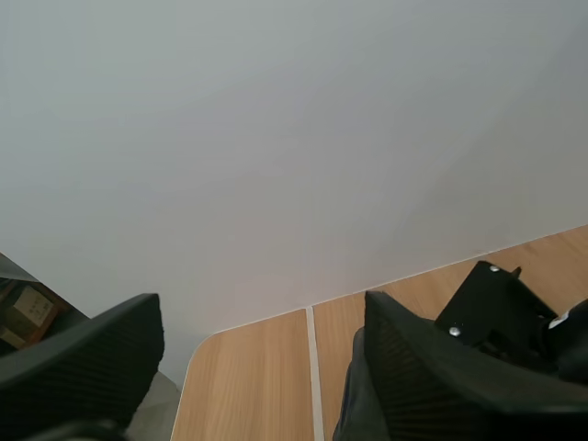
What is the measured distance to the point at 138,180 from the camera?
426 mm

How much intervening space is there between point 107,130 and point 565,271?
1.900 feet

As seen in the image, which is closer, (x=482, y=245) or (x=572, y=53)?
(x=572, y=53)

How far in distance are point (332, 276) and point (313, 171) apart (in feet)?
0.619

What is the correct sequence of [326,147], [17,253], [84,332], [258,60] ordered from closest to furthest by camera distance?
[84,332], [258,60], [326,147], [17,253]

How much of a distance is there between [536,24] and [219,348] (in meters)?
0.596

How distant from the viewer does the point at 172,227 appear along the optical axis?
47.2 centimetres

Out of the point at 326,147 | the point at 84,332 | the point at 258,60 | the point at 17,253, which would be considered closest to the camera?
the point at 84,332

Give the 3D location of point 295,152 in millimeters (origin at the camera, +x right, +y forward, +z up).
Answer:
(-4, 412, 72)

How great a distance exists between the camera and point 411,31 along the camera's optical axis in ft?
1.105

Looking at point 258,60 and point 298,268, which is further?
point 298,268

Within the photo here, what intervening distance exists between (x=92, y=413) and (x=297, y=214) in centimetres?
39.4

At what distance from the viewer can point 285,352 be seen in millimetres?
534

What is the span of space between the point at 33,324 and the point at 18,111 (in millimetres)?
2046

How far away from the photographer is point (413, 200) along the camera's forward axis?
1.523 ft

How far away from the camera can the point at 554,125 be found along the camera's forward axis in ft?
1.331

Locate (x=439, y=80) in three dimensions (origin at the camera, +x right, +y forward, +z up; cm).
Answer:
(14.5, 36.8, 14.0)

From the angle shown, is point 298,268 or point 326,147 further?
point 298,268

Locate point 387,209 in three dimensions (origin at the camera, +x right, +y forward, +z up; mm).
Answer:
(116, 470, 9)

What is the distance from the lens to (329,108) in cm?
38.1

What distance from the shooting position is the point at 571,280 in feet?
1.468

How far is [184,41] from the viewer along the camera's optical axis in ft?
1.083

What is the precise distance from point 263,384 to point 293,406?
6.1 centimetres
